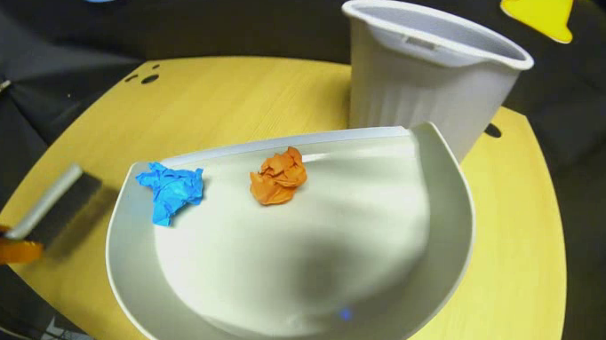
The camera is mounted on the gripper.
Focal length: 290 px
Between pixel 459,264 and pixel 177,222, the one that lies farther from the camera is pixel 177,222.
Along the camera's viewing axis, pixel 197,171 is 7.4 inches out.
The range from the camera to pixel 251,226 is 6.9 inches.
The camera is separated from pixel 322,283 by 5.8 inches.
